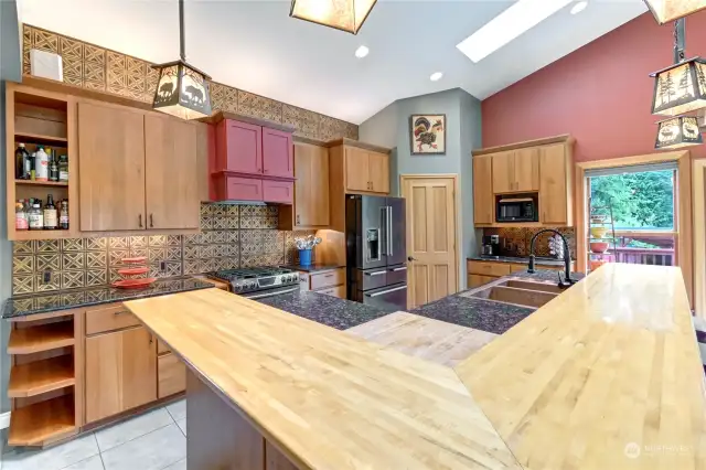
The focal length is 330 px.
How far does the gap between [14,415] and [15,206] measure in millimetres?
1441

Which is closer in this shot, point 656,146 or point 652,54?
point 656,146

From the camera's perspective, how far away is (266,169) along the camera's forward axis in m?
3.42

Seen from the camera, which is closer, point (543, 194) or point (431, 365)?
point (431, 365)

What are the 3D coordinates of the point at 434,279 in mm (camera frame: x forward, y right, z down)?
(4609, 1137, 626)

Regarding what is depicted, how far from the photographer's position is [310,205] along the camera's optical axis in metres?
3.99

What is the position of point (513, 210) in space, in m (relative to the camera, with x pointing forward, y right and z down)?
(4.49, 2.19, -0.34)

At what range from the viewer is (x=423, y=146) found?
459 centimetres

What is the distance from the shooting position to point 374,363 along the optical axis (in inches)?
36.8

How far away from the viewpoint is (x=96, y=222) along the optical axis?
2514mm

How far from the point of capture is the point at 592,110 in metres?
4.16

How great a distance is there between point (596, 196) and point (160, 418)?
528 cm

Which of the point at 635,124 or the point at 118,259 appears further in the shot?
the point at 635,124

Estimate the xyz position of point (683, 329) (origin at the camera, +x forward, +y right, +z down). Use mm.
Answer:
(1187, 1192, 340)

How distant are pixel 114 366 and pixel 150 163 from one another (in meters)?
1.61

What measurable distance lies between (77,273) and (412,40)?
378 cm

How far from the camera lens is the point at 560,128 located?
14.4 ft

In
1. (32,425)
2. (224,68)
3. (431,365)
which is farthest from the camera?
(224,68)

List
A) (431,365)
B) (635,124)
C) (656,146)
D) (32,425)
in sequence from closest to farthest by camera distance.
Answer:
(431,365), (32,425), (656,146), (635,124)

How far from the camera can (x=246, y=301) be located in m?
1.64

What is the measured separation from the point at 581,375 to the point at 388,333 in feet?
2.14

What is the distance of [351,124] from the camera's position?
492 centimetres

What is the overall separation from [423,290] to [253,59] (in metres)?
3.48
